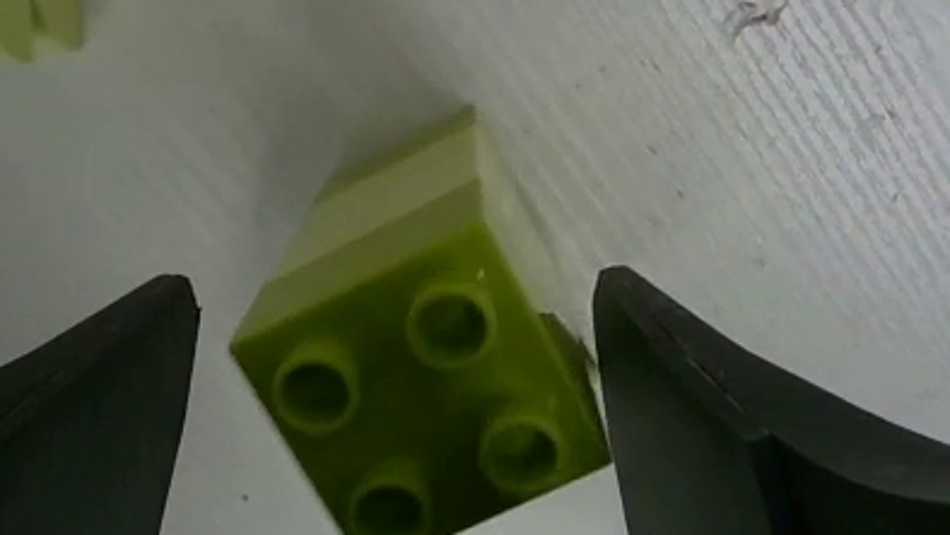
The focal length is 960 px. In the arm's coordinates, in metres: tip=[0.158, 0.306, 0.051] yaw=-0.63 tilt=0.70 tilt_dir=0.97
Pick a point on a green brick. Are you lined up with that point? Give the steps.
Green brick: at (423, 403)
Spot straight below the gripper: (393, 291)
Error right in the picture ≈ 0.005 m
Error up in the picture ≈ 0.003 m
Picture right, in the arm's axes = (cos(yaw), sin(yaw)) = (cos(-0.63), sin(-0.63)) = (0.808, -0.589)
Picture up, in the arm's axes = (-sin(yaw), cos(yaw)) = (0.589, 0.808)
Move = error right * picture right + error up * picture up = 0.005 * (0.808, -0.589) + 0.003 * (0.589, 0.808) = (0.006, -0.001) m
New position = tip + move = (0.158, 0.306) + (0.006, -0.001) = (0.164, 0.305) m
Length of the move = sqrt(0.006^2 + (-0.001)^2) = 0.006 m
Lined up (within 0.02 m)? 0.006 < 0.02, so yes
